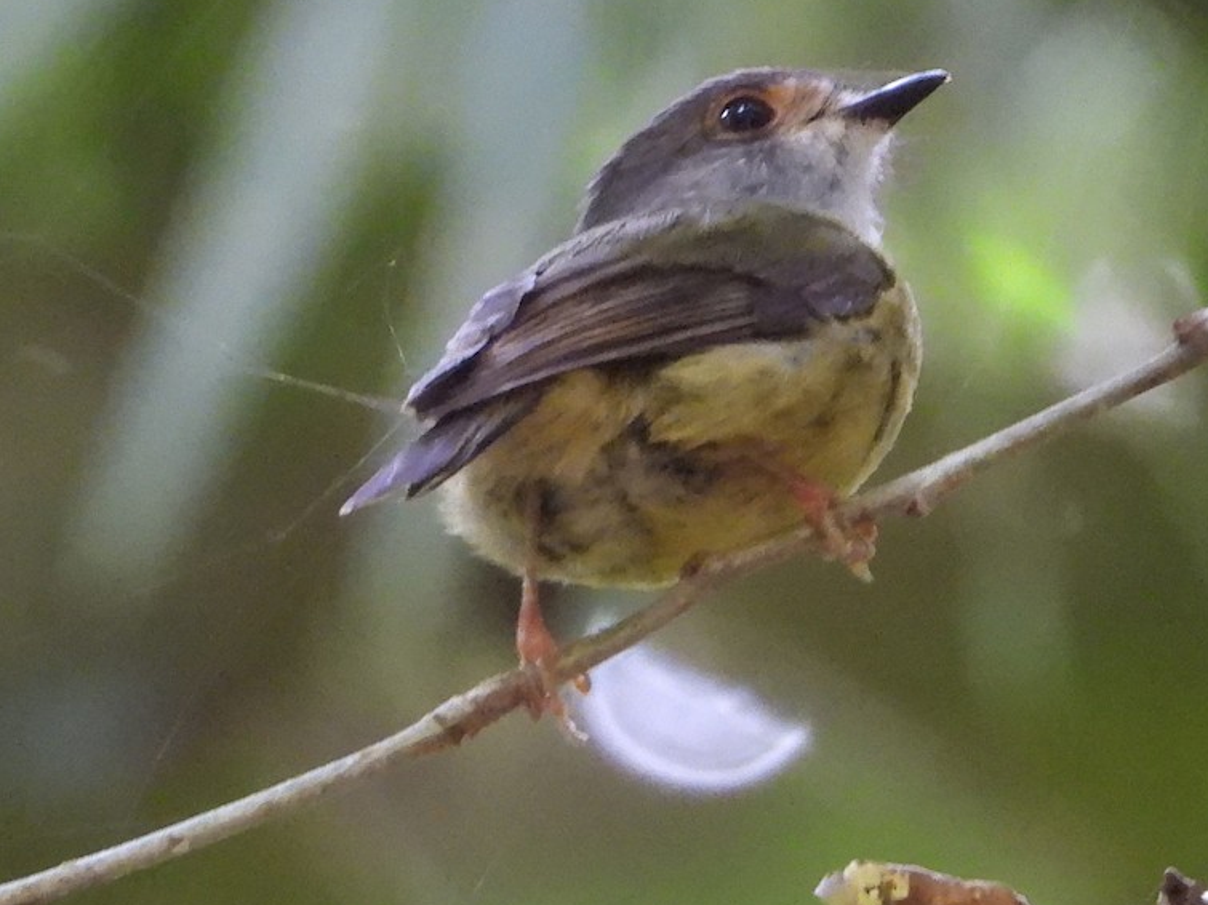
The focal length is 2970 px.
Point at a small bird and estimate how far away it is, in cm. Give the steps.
Pixel: (680, 355)
Endpoints: (503, 563), (928, 74)
Size in pixels = sqrt((928 - 503)^2 + (563 - 74)^2) = 648 px
True size ≈ 10.0 cm
Distance from the camera = focal length * true size / size in pixels = 2970 * 10.0 / 648 = 45.8 cm
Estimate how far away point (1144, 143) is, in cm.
56.8
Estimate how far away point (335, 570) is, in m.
0.60
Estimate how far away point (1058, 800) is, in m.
0.59
